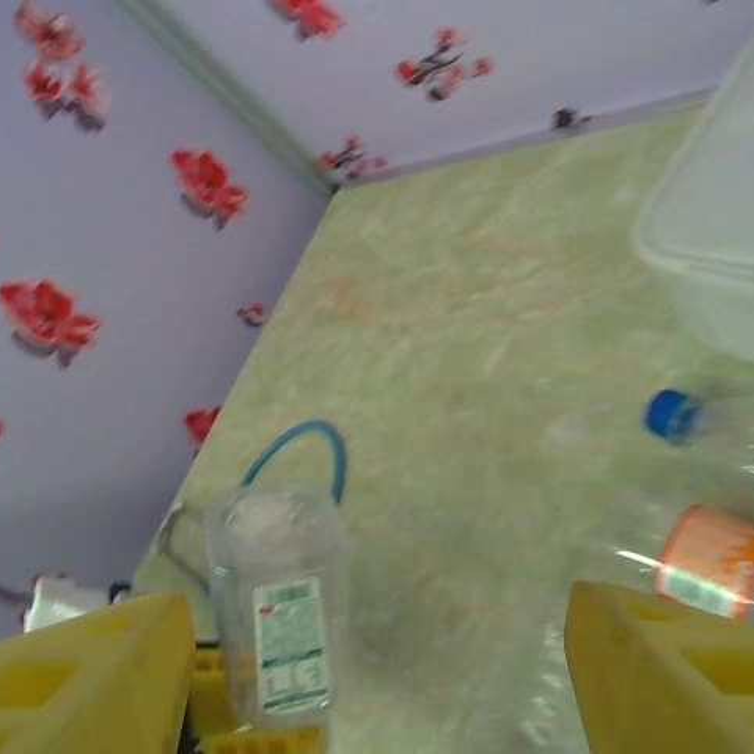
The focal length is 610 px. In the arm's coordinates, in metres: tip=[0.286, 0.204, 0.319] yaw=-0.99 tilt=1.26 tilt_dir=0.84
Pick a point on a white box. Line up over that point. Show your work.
White box: pixel (751, 223)
Spot straight below the gripper: right of the picture
Error right in the picture ≈ 0.099 m (as if seen from straight overhead; perspective puts the point's pixel left of the landing spot)
Error up in the picture ≈ 0.240 m
Picture right, in the arm's axes = (cos(yaw), sin(yaw)) = (cos(-0.99), sin(-0.99)) = (0.549, -0.836)
Picture up, in the arm's axes = (-sin(yaw), cos(yaw)) = (0.836, 0.549)
Move = error right × picture right + error up × picture up = 0.099 × (0.549, -0.836) + 0.240 × (0.836, 0.549) = (0.255, 0.049) m
Goal = tip + move = (0.286, 0.204) + (0.255, 0.049) = (0.541, 0.253) m
Distance to move = √(0.255² + 0.049²) = 0.260 m
Lined up before moving (within 0.02 m)? 0.260 ≥ 0.02, so no
